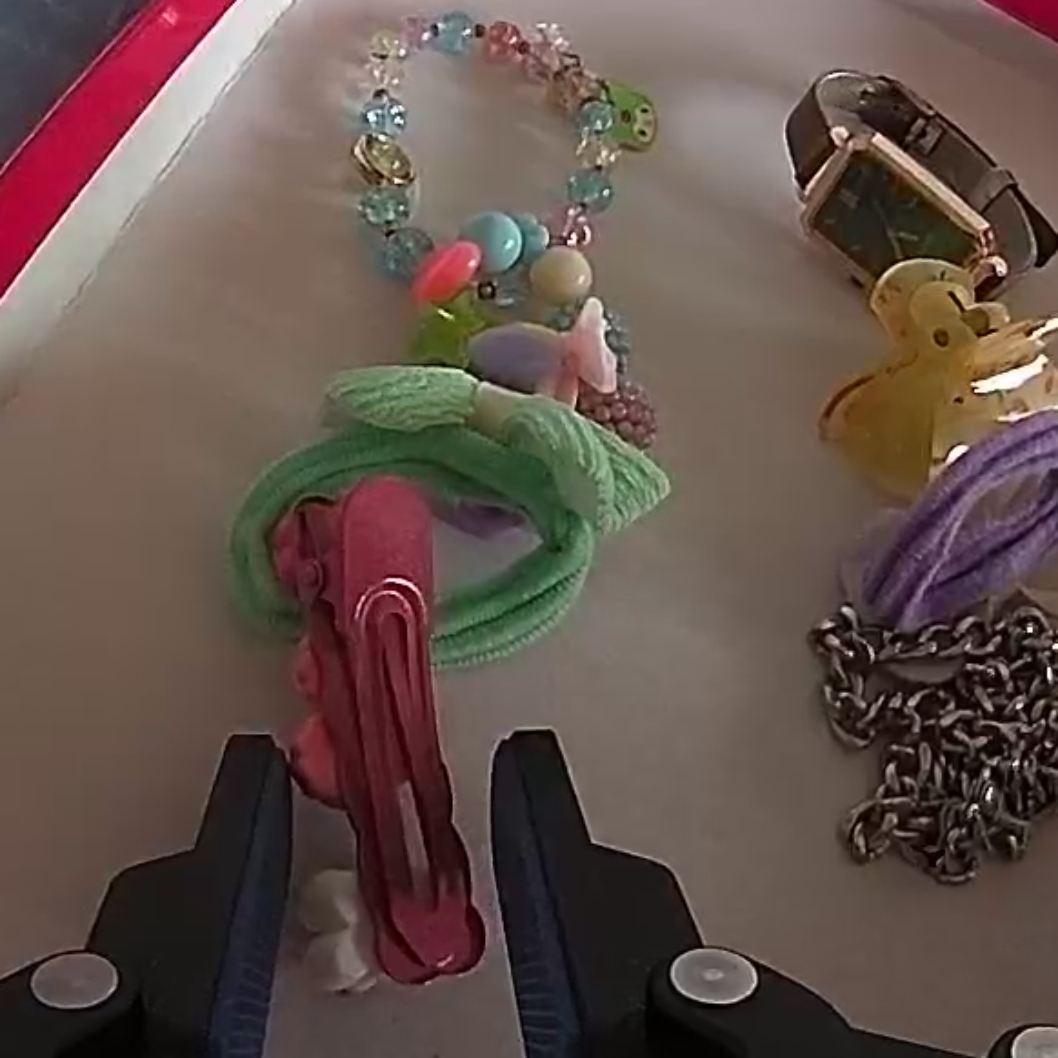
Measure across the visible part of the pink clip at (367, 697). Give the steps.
Actual size ~ 5.6 cm
Endpoints: (341, 496), (405, 982)
Size in pixels = sqrt((405 - 341)**2 + (982 - 496)**2) = 490 px
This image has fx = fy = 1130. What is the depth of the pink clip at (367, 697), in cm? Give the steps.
Distance = focal length * actual size / size in pixels = 1130 * 5.6 / 490 = 12.9 cm
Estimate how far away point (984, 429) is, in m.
0.15
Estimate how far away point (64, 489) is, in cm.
14.6
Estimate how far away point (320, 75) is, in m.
0.20
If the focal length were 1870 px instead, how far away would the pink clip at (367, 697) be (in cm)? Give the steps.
Distance = focal length * actual size / size in pixels = 1870 * 5.6 / 490 = 21.4 cm
